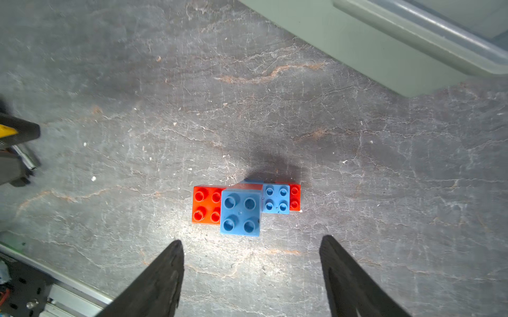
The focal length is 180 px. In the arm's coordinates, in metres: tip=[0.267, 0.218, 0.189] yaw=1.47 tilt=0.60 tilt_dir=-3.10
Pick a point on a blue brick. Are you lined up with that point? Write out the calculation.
Blue brick: at (240, 204)
Going straight down, the gripper lands at: (256, 231)
Offset right in the picture ≈ -0.013 m
Offset up in the picture ≈ 0.019 m
Picture right, in the arm's axes = (cos(yaw), sin(yaw)) = (cos(1.47), sin(1.47)) = (0.101, 0.995)
Picture up, in the arm's axes = (-sin(yaw), cos(yaw)) = (-0.995, 0.101)
Move = offset right × picture right + offset up × picture up = -0.013 × (0.101, 0.995) + 0.019 × (-0.995, 0.101) = (-0.020, -0.011) m
New position = tip + move = (0.267, 0.218) + (-0.020, -0.011) = (0.247, 0.207) m
Distance to move = √((-0.020)² + (-0.011)²) = 0.023 m
Lined up (within 0.02 m)? 0.023 ≥ 0.02, so no
